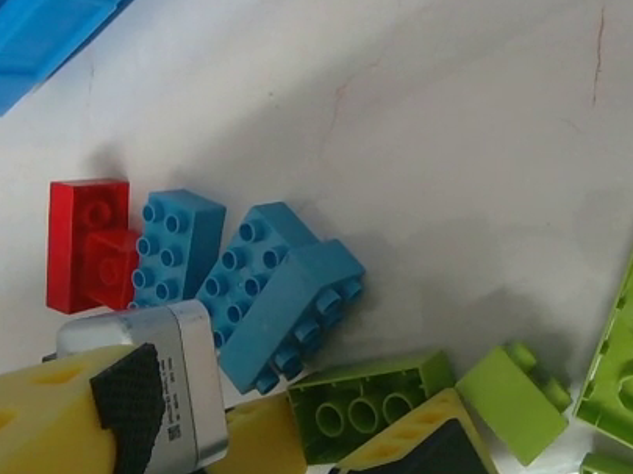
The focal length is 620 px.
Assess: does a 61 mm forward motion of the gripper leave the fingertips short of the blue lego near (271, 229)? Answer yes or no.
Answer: yes
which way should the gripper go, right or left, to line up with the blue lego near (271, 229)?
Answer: left
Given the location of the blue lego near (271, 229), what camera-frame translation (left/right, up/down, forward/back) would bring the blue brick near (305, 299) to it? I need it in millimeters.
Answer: left 17, up 25, forward 17
